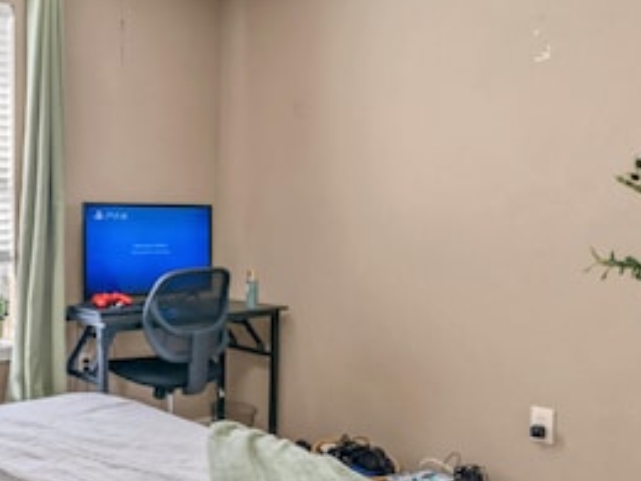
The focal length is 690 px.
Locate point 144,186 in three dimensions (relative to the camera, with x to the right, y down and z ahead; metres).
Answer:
(-0.94, -0.29, 3.56)

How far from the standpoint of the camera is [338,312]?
3407 millimetres

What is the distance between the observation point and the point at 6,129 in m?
2.98

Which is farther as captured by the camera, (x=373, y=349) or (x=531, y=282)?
(x=373, y=349)

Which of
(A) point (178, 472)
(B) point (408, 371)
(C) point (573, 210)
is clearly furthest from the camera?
(B) point (408, 371)

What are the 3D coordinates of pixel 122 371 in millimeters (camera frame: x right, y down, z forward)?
(-921, 607, 3080)

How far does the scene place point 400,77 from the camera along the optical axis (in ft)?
10.3

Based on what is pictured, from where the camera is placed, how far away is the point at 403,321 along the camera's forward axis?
317 cm

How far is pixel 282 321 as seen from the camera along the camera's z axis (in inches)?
145

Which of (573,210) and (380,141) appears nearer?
(573,210)

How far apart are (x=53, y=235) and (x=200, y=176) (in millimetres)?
1056

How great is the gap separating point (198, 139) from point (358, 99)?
99cm

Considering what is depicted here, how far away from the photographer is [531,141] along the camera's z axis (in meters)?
2.76

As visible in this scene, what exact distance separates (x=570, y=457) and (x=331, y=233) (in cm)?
132

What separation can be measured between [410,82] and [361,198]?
548 mm

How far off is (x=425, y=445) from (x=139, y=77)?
87.2 inches

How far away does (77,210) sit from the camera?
324 cm

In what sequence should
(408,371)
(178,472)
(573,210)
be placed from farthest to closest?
(408,371), (573,210), (178,472)

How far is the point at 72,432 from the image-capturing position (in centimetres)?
178

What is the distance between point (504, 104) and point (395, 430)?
1.42 m

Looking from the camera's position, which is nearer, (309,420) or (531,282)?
(531,282)

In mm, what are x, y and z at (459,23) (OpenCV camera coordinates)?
(504, -857, 2933)

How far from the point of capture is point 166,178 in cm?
367
